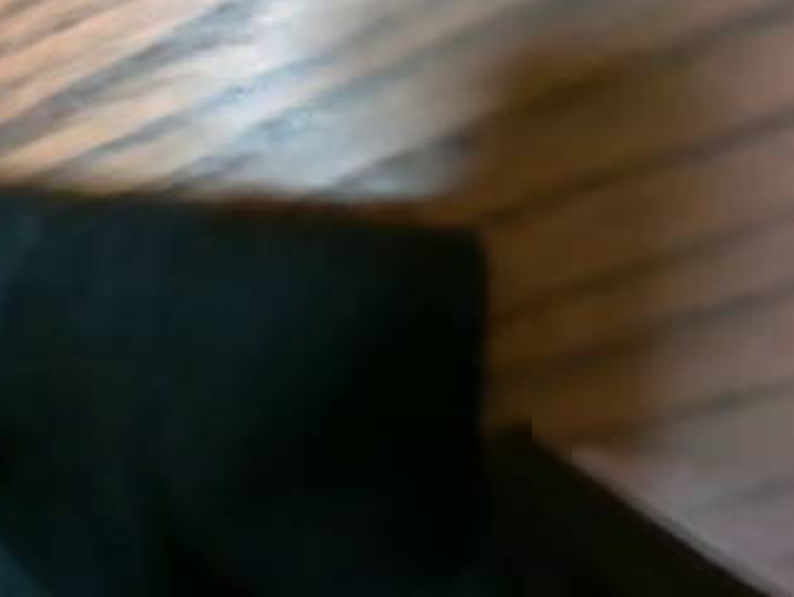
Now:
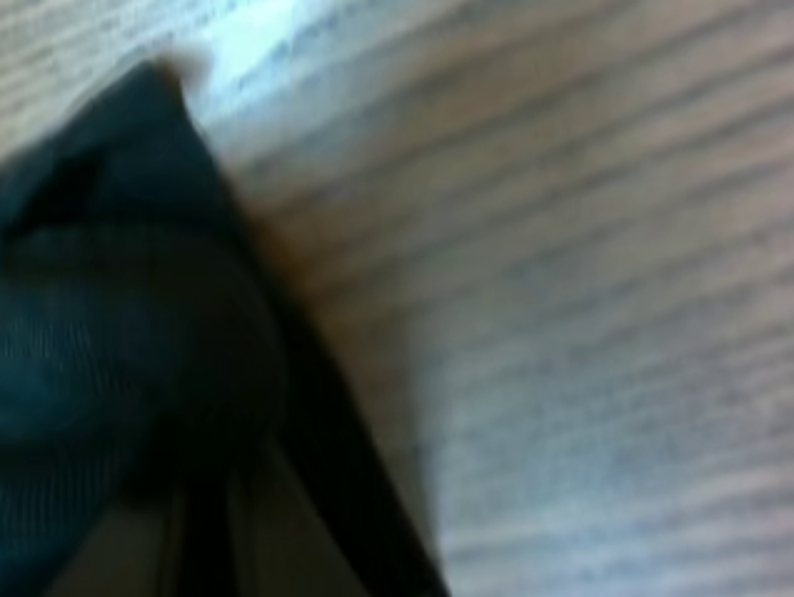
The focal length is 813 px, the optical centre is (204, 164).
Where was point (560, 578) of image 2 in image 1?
out of view
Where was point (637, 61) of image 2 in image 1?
out of view
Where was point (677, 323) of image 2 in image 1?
out of view
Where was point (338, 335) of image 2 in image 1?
[578, 434]
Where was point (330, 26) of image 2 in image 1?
out of view
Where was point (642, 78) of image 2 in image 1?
out of view
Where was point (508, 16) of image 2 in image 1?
out of view
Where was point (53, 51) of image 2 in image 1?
out of view
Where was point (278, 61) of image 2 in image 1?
out of view
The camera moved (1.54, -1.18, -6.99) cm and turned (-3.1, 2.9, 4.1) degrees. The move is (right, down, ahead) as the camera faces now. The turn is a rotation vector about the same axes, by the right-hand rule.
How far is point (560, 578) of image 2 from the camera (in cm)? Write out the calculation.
In image 1: out of view, so can't triangulate
Estimated depth ~ 17.7 cm
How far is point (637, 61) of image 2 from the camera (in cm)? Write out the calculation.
In image 1: out of view, so can't triangulate
Estimated depth ~ 15.4 cm
